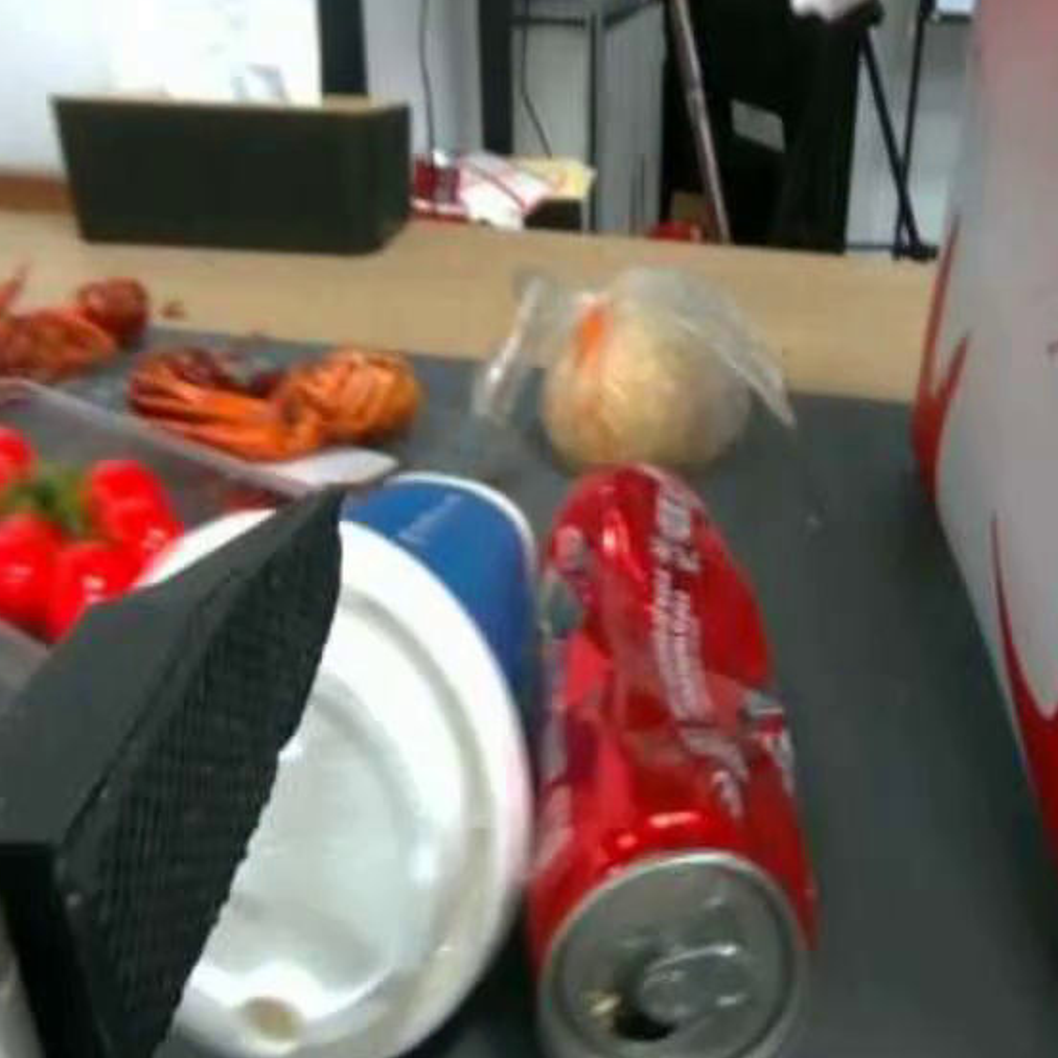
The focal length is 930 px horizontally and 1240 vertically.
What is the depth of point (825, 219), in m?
2.30
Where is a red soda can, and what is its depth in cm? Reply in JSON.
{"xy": [673, 894], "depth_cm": 17.2}
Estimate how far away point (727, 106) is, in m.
2.62
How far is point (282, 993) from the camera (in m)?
0.18
